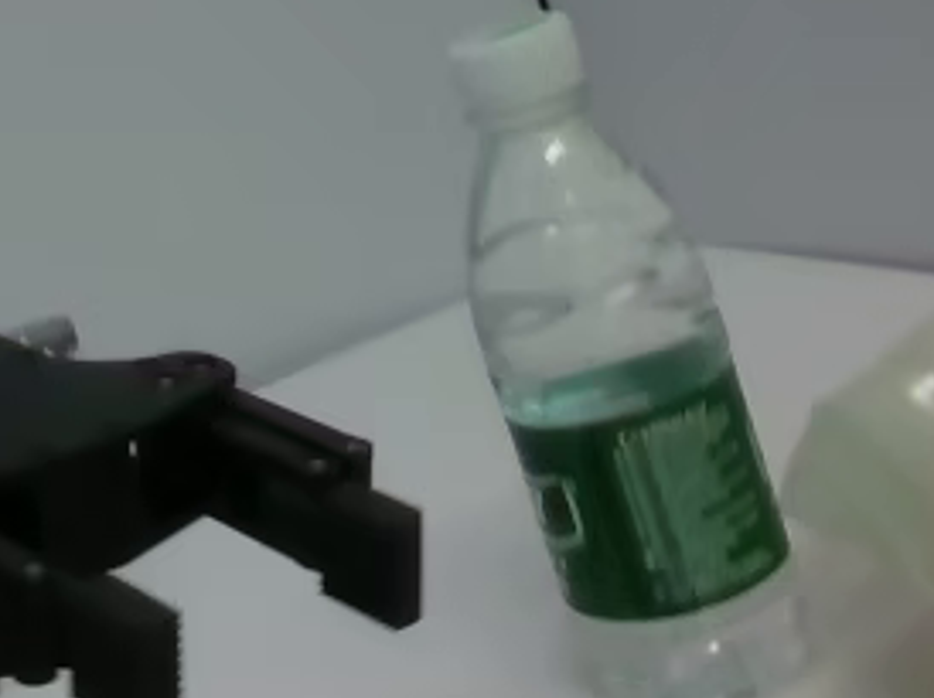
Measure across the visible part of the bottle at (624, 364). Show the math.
Actual size: about 5.8 cm
Opposite edges: (501, 402), (723, 335)
Apparent size = sqrt((723 - 501)^2 + (402 - 335)^2) = 232 px
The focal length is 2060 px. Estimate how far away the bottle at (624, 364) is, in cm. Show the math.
Distance from the camera = focal length * actual size / apparent size = 2060 * 5.8 / 232 = 51.5 cm
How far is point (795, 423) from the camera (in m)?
0.695
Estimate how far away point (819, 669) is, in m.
0.533
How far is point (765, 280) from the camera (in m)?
0.856
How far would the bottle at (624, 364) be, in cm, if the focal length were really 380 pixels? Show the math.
Distance from the camera = focal length * actual size / apparent size = 380 * 5.8 / 232 = 9.5 cm
